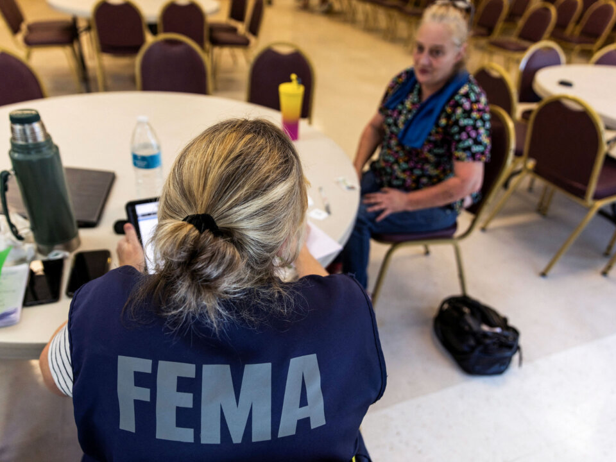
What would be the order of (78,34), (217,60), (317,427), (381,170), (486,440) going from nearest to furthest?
(317,427) → (486,440) → (381,170) → (78,34) → (217,60)

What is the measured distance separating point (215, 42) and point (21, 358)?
3.89 meters

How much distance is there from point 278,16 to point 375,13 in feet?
5.84

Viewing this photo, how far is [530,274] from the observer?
236 cm

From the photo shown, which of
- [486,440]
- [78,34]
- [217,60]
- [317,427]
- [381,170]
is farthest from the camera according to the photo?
[217,60]

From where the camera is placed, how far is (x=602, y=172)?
7.60 feet

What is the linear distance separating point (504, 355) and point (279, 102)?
1.73 metres

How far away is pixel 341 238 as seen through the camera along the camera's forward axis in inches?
48.0

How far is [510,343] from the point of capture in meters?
1.74

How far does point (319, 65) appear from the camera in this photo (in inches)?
212

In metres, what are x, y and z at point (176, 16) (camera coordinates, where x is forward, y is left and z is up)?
(3.52, 1.06, 1.74)

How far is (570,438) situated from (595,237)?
1578 millimetres

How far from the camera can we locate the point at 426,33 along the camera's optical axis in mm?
1590

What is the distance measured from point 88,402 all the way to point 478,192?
1.61m

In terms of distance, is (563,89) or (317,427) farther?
(563,89)

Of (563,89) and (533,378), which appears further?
(563,89)

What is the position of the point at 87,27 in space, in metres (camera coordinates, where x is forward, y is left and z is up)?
(3.97, 2.02, 1.87)

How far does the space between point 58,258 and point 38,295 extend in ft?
0.39

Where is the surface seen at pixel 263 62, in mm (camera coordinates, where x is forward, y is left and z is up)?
(2436, 250, 944)

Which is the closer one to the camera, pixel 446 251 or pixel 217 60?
pixel 446 251

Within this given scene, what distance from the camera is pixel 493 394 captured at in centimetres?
171

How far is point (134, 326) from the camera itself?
613 mm

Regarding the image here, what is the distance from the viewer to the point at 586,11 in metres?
6.32
